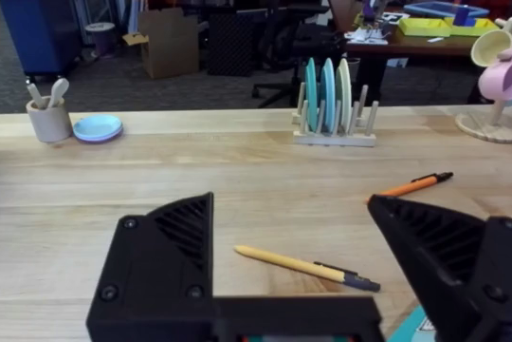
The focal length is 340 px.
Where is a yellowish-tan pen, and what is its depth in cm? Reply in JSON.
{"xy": [306, 268], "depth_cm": 35.1}
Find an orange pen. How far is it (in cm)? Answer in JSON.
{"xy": [415, 183], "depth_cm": 45.7}
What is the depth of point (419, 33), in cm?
137.6
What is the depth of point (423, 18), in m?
1.436
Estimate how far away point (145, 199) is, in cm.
45.2
